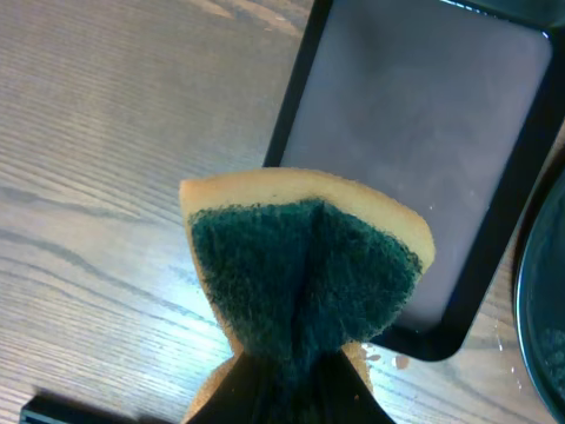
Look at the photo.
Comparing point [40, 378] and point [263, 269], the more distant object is point [40, 378].
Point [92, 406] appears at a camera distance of 14.8 inches.
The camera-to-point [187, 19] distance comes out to 12.1 inches.
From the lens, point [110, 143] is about 13.0 inches away.
